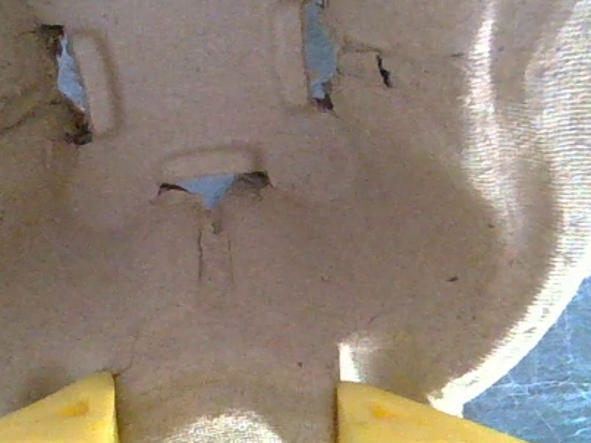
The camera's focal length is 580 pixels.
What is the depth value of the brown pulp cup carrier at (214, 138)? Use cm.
11.8
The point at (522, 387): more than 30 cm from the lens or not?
No.
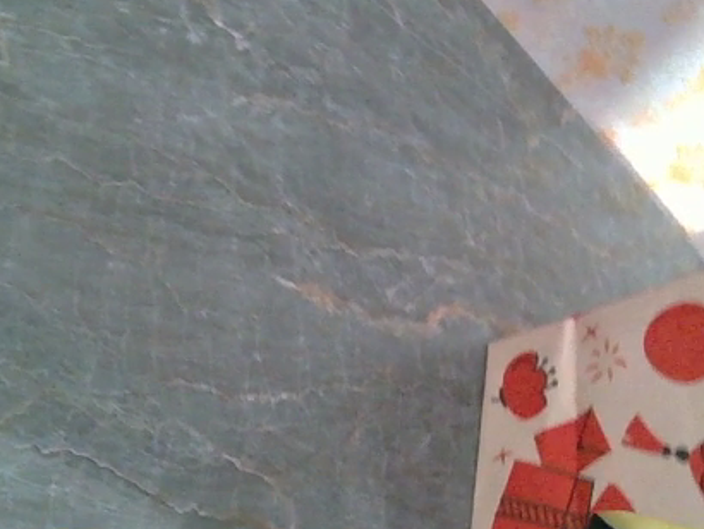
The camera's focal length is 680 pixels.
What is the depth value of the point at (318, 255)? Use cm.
30.5
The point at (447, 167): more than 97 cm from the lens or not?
No.
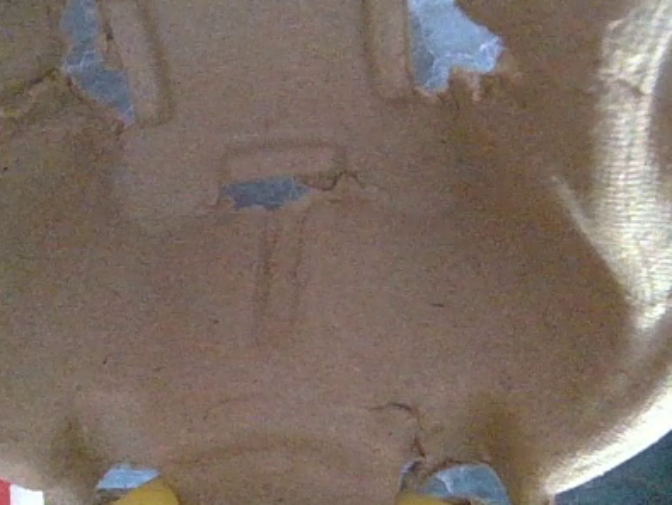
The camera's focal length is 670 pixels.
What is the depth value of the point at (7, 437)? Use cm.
8.7
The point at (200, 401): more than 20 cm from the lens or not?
No.
